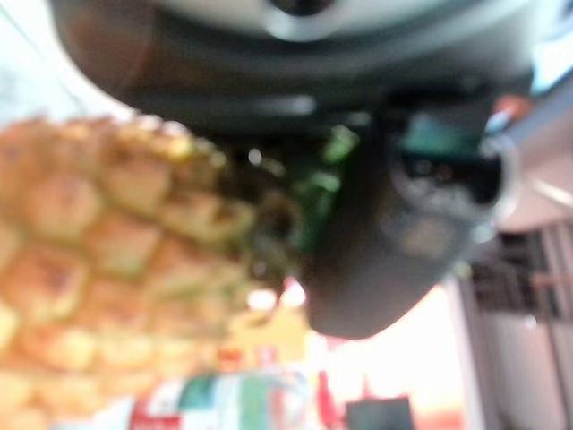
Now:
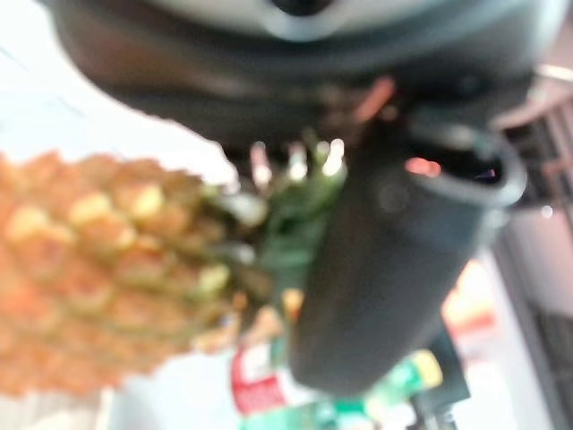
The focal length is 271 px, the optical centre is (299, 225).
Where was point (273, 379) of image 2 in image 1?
[175, 418]
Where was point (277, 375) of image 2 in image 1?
[181, 416]
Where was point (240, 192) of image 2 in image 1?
moved
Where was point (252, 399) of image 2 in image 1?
out of view
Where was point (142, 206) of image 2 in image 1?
moved
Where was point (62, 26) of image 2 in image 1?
on the gripper
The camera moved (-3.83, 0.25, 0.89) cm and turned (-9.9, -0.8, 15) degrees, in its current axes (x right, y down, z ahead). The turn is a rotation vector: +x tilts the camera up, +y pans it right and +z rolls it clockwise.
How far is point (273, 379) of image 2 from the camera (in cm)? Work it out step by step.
Same point in image 1: (175, 418)
Lens distortion: small
Without the rotation = (175, 418) rotated by (9.9, 0.8, -15) degrees = (235, 376)
Disparity in x = 235 - 273 = -38 px
Pixels from centre = 235 - 299 = -64 px
Depth = (focal length · move right - pixels from centre · move ahead) / disparity = (271 · (-3.83) - (-64) · 0.89) / (-38) = (-1037.93 - (-56.96)) / (-38) = -980.97 / (-38) = 25.8 cm
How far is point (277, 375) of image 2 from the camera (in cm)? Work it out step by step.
Same point in image 1: (181, 416)
Lens distortion: small
Without the rotation = (181, 416) rotated by (9.9, 0.8, -15) degrees = (239, 373)
Disparity in x = 239 - 277 = -38 px
Pixels from centre = 239 - 299 = -60 px
Depth = (focal length · move right - pixels from centre · move ahead) / disparity = (271 · (-3.83) - (-60) · 0.89) / (-38) = (-1037.93 - (-53.4)) / (-38) = -984.53 / (-38) = 25.9 cm
